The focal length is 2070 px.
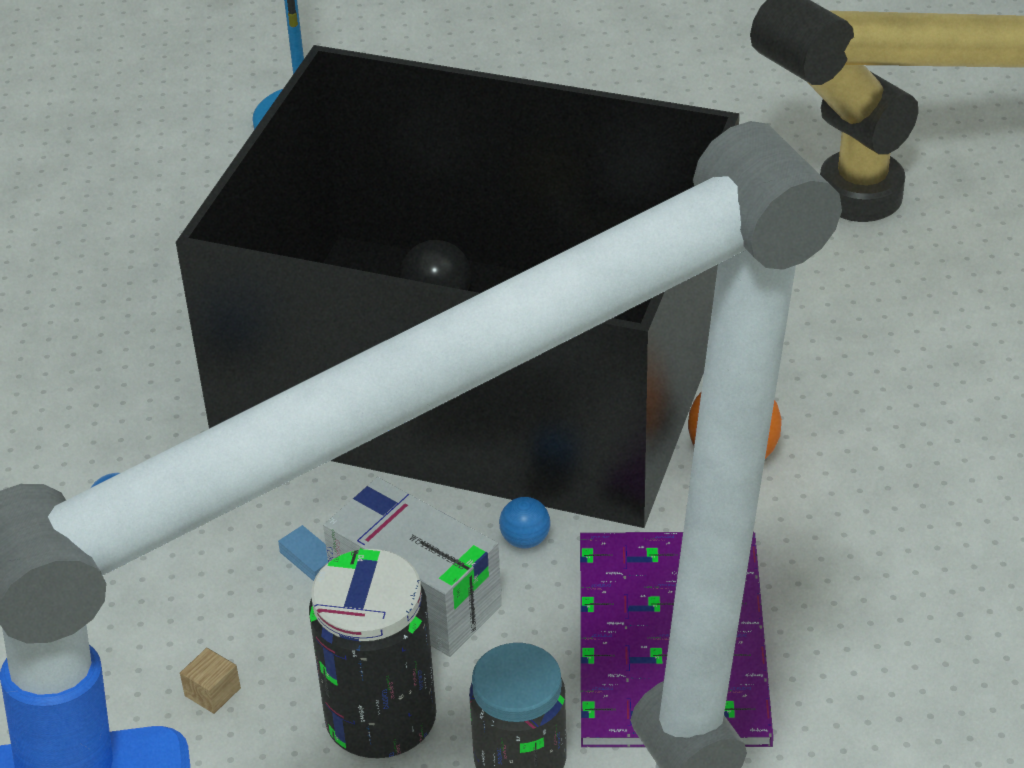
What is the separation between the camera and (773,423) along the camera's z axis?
1.757 m

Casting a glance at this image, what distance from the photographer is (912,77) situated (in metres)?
2.220

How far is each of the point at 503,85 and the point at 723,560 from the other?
2.455 ft

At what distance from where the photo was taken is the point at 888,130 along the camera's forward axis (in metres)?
1.972

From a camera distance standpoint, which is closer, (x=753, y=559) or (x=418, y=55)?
(x=753, y=559)

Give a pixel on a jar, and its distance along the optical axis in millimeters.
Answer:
(373, 653), 1489 millimeters

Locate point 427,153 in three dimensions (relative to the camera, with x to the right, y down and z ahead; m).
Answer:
(-0.079, -0.215, 1.937)

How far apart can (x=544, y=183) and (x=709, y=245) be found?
2.875ft

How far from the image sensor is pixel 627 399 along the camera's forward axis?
165.2 centimetres

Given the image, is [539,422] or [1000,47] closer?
[539,422]

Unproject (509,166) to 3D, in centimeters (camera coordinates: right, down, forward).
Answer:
(-0.2, -20.1, 191.6)

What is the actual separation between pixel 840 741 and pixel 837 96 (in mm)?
639

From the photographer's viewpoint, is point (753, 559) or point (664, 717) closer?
point (664, 717)

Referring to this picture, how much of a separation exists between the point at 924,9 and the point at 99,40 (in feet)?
3.027

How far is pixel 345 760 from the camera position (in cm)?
157.8

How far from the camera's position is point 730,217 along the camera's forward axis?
41.33 inches

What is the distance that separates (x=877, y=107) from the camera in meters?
1.955

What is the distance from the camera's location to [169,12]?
2.359m
